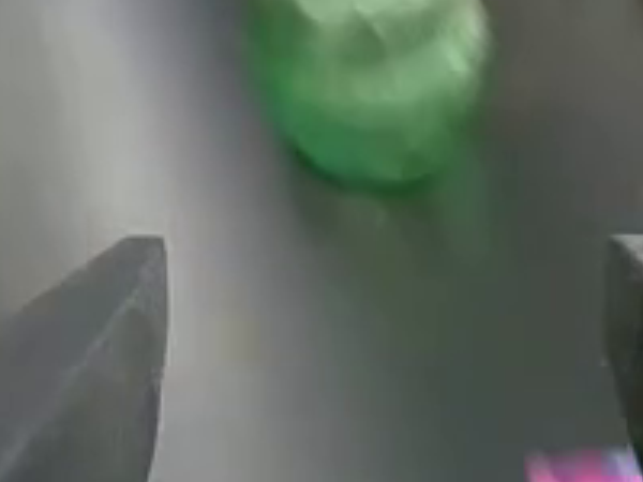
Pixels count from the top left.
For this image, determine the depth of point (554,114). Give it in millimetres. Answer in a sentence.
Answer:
Point (554,114) appears at a camera distance of 349 millimetres.
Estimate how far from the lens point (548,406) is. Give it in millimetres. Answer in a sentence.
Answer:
Measured from the camera, point (548,406) is 287 millimetres away.
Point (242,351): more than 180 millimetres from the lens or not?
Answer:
Yes.
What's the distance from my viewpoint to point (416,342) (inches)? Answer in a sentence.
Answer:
From the lens, point (416,342) is about 12 inches away.
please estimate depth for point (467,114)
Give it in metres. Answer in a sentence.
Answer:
The camera sees point (467,114) at a depth of 0.35 metres.
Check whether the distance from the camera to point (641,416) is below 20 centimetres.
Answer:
Yes.
